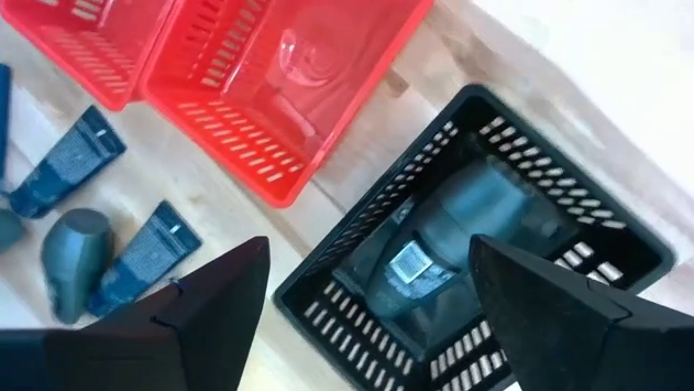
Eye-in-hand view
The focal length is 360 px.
**Question:** How far is the dark basket located at (608, 236) from me, looking through this camera?
**Answer:** 16.4cm

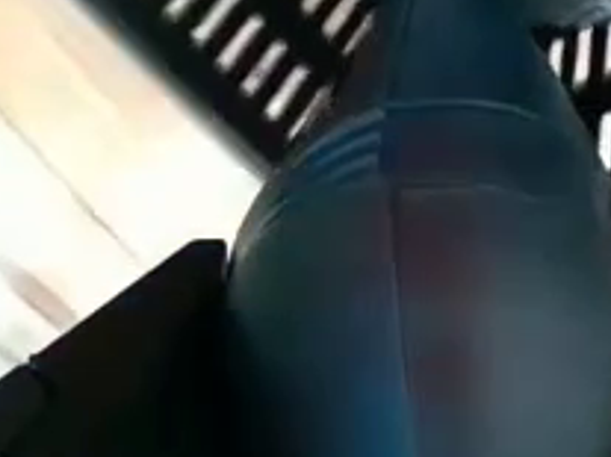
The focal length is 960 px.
**Question:** How far is the dark grey oval bottle located at (426, 281) from me, looking through this camera?
**Answer:** 7.1cm

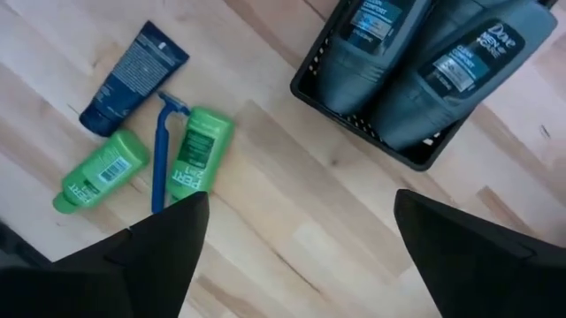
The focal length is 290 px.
**Question:** How far is the black flat tube located at (133, 75) from me, looking through this camera?
**Answer:** 23.9cm

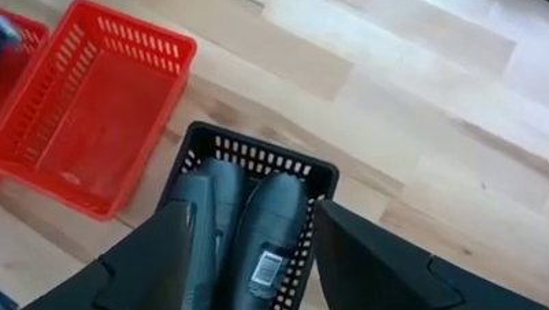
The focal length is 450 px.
**Question:** How far is the point at (260, 301) from me, looking through this camera?
**Answer:** 31.3cm

